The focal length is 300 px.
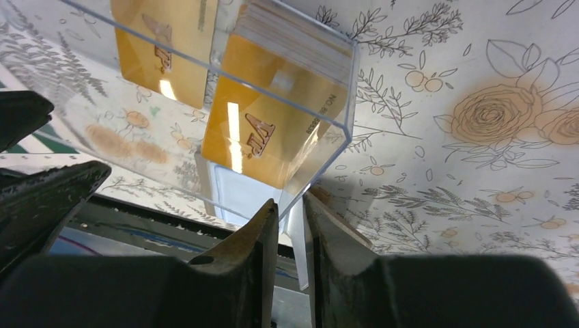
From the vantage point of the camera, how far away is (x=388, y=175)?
21.2cm

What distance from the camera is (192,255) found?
435mm

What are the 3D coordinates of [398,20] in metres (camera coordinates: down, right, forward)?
(-0.065, 0.047, 0.130)

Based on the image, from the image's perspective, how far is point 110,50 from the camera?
0.588 feet

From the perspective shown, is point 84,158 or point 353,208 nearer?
point 353,208

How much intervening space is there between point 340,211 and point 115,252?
0.471 metres

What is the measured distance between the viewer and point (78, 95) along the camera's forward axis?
219 mm

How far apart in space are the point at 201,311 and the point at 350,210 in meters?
0.224

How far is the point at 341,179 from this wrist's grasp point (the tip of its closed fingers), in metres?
0.088

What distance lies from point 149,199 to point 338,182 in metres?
0.223

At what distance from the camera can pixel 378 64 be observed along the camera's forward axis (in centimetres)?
14.9

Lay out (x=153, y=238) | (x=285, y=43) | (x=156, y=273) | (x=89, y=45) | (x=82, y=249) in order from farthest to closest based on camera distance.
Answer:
(x=82, y=249), (x=153, y=238), (x=89, y=45), (x=285, y=43), (x=156, y=273)

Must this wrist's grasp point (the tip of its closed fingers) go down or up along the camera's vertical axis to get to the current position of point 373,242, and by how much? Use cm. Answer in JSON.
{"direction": "down", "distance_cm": 5.7}

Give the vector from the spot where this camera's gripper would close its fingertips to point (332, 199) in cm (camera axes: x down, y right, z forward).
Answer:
(0.8, 3.5, 10.1)

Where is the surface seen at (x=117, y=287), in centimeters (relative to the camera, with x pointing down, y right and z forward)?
(1.3, -1.9, 3.2)

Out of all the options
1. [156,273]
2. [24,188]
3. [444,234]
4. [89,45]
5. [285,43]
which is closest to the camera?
[156,273]

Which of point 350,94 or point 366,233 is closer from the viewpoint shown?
point 350,94

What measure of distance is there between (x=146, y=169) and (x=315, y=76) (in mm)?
227

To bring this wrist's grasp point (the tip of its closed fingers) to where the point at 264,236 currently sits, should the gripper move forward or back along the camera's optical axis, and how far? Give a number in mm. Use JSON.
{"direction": "back", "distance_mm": 53}

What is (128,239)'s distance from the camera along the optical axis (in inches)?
17.82

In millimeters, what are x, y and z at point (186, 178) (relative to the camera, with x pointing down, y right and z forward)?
(10, -100, 278)

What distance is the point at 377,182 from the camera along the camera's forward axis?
0.723ft

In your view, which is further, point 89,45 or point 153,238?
point 153,238

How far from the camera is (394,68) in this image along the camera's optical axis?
14.8cm

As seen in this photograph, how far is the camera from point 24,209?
0.322 feet

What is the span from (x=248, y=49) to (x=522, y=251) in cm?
27.7

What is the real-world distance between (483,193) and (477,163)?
0.107ft
